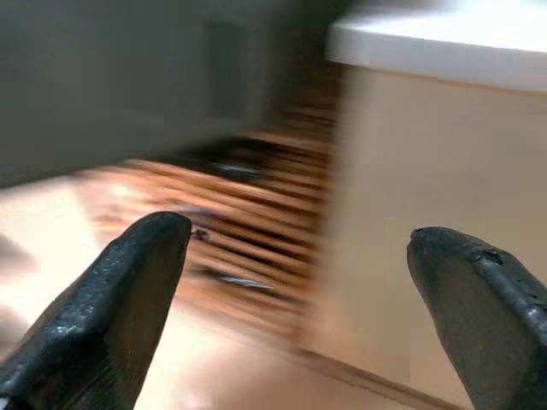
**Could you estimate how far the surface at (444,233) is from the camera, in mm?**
around 88 mm

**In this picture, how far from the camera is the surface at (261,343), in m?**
around 0.875 m

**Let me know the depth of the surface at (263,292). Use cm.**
around 84.9 cm

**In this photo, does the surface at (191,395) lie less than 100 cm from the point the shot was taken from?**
yep

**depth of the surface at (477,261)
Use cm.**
around 7.3 cm

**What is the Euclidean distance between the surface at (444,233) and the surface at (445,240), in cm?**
around 0.4 cm

